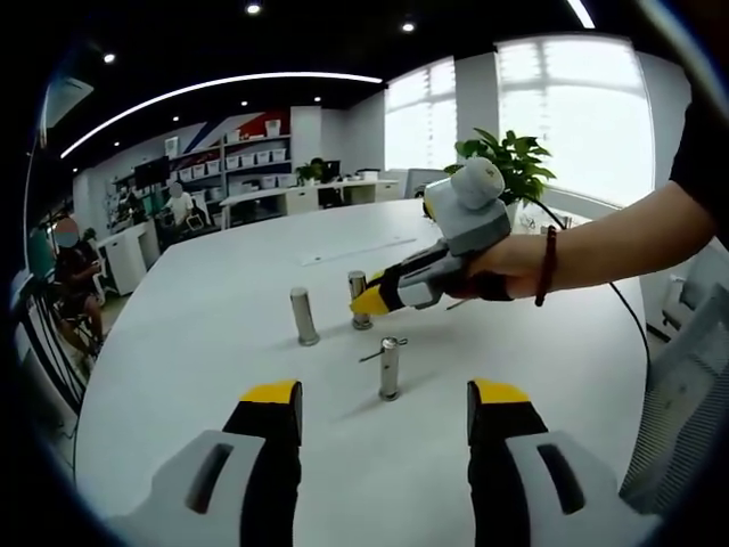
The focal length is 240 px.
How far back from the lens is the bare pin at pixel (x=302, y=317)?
Approx. 9.6 inches
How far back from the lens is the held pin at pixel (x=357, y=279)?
Approx. 10.4 inches
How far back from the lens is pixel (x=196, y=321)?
Approx. 11.1 inches
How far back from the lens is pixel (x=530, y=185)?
Approx. 27.4 inches
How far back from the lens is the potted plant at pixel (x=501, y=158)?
Approx. 26.8 inches
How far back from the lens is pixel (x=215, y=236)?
Approx. 29.6 inches
